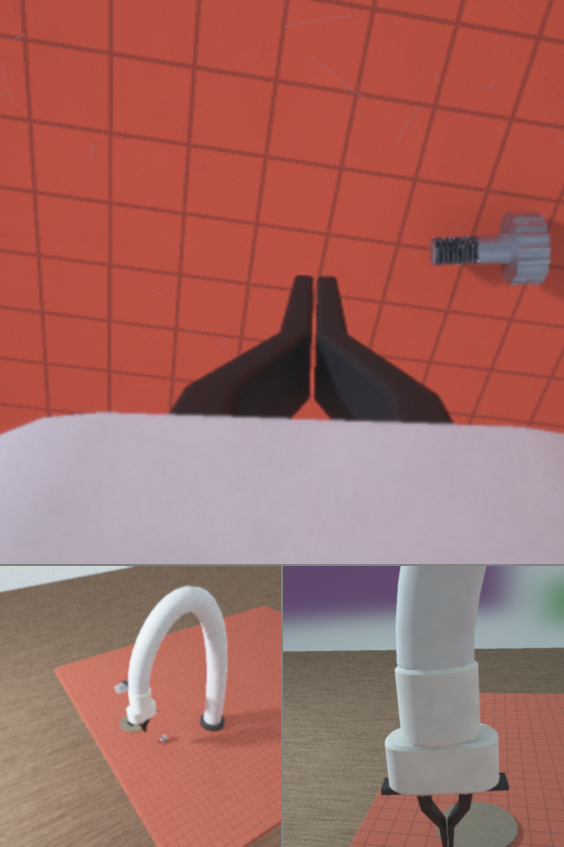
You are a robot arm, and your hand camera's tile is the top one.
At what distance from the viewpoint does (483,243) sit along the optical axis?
20.6 centimetres

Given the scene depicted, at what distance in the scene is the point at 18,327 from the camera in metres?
0.249

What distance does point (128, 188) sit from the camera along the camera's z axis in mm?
216

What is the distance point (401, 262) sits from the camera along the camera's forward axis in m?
0.228

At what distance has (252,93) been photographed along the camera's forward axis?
19.7cm

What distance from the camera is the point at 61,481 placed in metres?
0.066
